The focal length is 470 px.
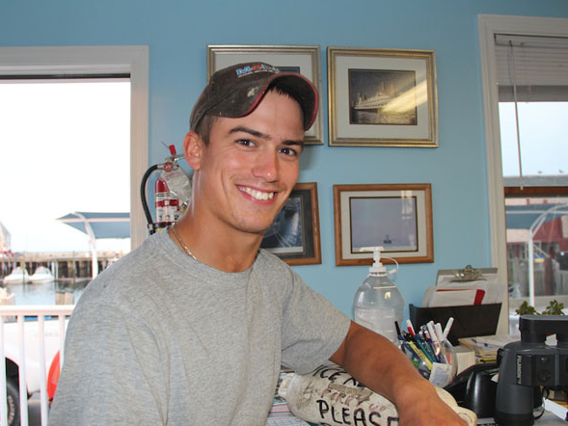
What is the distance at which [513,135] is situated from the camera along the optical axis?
2241 mm

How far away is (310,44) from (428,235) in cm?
97

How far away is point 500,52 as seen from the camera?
2.18 metres

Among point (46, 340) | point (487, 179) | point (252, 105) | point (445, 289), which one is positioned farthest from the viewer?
point (46, 340)

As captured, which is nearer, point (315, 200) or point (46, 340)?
point (315, 200)

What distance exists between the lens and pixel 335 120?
2.00 meters

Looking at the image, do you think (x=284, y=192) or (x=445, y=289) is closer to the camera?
(x=284, y=192)

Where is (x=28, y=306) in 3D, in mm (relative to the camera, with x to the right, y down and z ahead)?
(-1168, 430, 2140)

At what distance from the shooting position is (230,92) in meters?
0.96

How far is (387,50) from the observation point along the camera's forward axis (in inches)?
80.2

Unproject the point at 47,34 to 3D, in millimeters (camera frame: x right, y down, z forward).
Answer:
(-982, -744, 1939)

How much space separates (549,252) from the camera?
228 centimetres

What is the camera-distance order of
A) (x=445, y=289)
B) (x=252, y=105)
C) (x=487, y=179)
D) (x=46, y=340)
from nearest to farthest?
(x=252, y=105) < (x=445, y=289) < (x=487, y=179) < (x=46, y=340)

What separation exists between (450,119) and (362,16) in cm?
61

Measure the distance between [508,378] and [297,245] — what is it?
3.23 ft

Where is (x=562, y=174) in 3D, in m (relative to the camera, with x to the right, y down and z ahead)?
(1.36, -0.19, 2.29)

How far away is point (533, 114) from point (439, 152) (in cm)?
58

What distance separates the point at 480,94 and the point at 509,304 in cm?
99

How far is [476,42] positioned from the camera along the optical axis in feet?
7.00

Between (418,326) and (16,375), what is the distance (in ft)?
7.90

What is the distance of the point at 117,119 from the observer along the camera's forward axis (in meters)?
2.21

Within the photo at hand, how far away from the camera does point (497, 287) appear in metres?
1.84

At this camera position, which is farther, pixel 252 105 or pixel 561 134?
pixel 561 134
